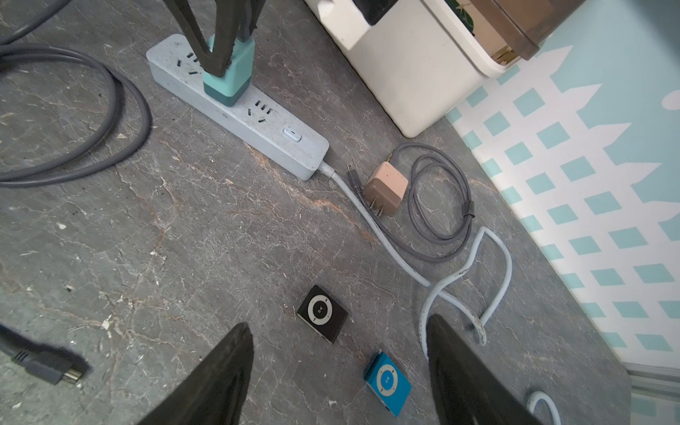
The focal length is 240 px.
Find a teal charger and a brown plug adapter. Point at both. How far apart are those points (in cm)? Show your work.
Teal charger: pixel (225, 89), depth ~ 20.0 cm
Brown plug adapter: pixel (383, 191), depth ~ 26.8 cm
Gap in the image plane ~ 16.5 cm
Depth gap = 26.8 - 20.0 = 6.8 cm
Straight-line distance = sqrt(gap in the image plane**2 + depth gap**2) = sqrt(16.5**2 + 6.8**2) = 17.8 cm
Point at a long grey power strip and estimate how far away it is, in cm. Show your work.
Pixel: (258, 120)
Opposite edges: (221, 125), (250, 85)
Size in the image = sqrt((250 - 221)**2 + (125 - 85)**2) = 49 px
Actual size ~ 4.7 cm
Distance = focal length * actual size / size in the image = 240 * 4.7 / 49 = 23.0 cm
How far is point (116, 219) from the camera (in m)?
0.180
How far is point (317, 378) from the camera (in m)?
0.203
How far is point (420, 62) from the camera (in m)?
0.274
